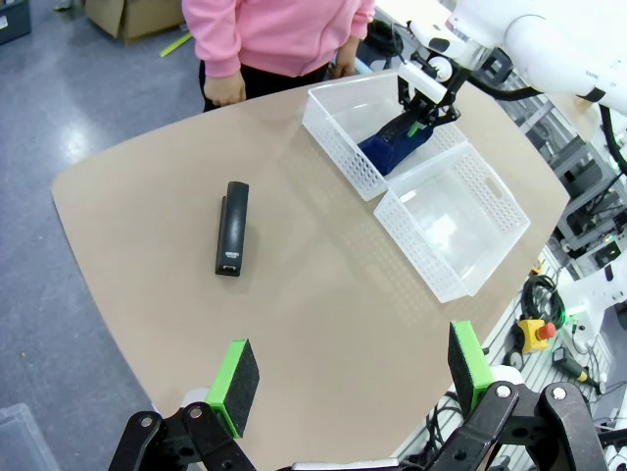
Q: Estimate the distance between the camera and the stapler. (Unit: mm) Use a full sentence.
A: The camera is separated from the stapler by 434 millimeters.
Q: The stapler — how wide is it in reality? (Unit: mm) Use a full sentence.
A: The width of the stapler is 31 millimeters.
Q: length the stapler please
(Unit: mm) Use a full sentence.
A: The longest side of the stapler is approximately 120 millimeters.
